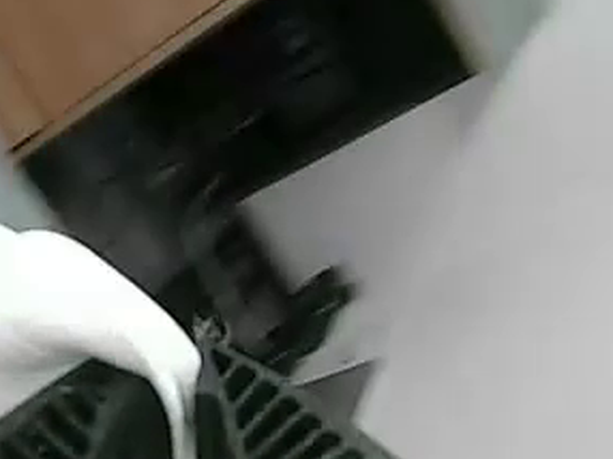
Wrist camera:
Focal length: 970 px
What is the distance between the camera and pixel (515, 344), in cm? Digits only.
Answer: 116.7
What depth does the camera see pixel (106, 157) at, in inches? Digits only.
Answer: 53.4
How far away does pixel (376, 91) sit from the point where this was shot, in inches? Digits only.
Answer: 52.5
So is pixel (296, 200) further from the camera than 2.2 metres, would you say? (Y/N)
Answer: N
